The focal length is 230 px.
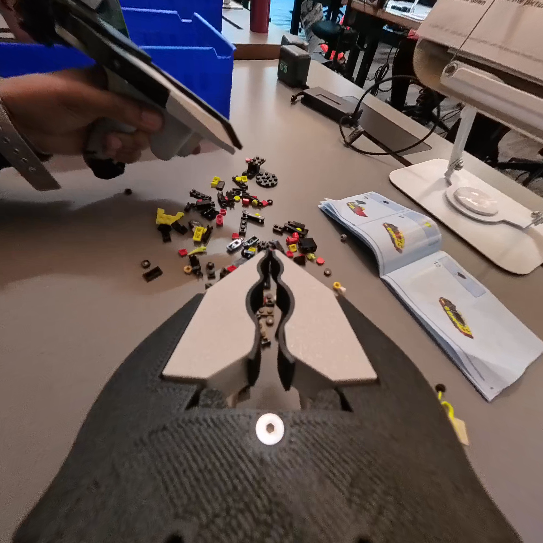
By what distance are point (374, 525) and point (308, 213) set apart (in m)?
0.292

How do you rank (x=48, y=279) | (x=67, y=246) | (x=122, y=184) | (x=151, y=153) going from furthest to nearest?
(x=151, y=153) → (x=122, y=184) → (x=67, y=246) → (x=48, y=279)

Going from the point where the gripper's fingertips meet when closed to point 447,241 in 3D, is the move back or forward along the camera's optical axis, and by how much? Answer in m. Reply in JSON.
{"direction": "forward", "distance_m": 0.150}

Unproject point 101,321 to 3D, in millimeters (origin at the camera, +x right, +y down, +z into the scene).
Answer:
(-145, 43, 194)

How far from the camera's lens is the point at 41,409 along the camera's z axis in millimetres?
156

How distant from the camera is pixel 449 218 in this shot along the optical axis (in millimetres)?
324

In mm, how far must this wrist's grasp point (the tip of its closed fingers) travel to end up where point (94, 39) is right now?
196

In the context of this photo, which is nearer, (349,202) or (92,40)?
(92,40)

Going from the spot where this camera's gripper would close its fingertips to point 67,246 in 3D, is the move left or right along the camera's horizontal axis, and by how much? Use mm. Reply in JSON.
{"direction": "left", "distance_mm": 208}

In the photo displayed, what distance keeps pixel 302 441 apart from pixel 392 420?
2.4 centimetres

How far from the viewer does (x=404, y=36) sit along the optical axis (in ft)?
4.755

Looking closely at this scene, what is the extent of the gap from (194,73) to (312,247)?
31.5 cm

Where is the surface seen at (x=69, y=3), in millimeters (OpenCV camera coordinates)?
(-144, -191, 162)

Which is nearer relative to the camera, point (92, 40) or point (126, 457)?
point (126, 457)

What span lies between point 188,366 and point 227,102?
449 mm

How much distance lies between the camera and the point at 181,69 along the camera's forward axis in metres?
0.323

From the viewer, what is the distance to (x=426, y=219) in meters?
0.283

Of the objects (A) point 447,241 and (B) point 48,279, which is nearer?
(B) point 48,279

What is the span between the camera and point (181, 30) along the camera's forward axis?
0.432 metres

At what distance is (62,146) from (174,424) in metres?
0.289

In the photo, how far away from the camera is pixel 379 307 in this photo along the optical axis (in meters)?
0.232

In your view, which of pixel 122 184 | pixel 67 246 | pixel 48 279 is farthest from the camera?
pixel 122 184

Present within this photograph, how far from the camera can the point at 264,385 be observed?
18.0cm

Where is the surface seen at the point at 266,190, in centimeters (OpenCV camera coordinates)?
(-0.7, -11.5, 32.1)

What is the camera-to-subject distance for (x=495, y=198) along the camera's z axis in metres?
0.364

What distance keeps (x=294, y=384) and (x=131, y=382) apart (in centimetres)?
4.8

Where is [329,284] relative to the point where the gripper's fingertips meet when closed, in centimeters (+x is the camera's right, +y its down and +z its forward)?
(6.2, 2.8, 9.0)
